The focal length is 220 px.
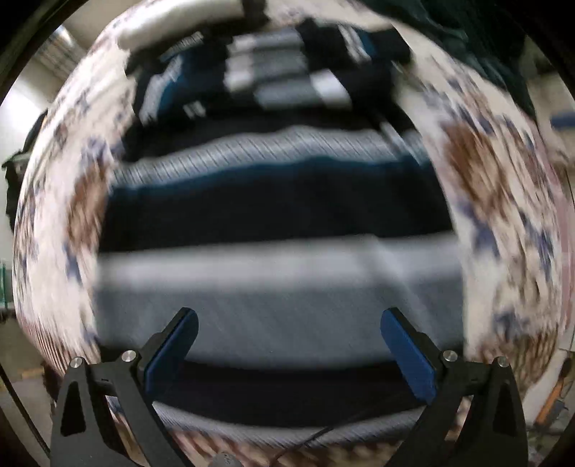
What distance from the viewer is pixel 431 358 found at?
6.3 centimetres

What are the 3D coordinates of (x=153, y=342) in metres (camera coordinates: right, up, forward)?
(-0.058, -0.041, 0.073)

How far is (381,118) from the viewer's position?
238 mm

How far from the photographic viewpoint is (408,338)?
79 millimetres

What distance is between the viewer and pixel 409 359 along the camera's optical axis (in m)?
0.075

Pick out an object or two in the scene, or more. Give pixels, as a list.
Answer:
- small knitted sweater (273, 201)

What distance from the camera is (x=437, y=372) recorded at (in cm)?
5.5

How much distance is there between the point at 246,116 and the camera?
0.246 m

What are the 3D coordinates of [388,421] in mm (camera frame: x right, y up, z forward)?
(90, -164, 138)

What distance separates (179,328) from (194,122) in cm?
27.9

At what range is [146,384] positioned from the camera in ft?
0.170

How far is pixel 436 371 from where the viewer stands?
5.5 cm
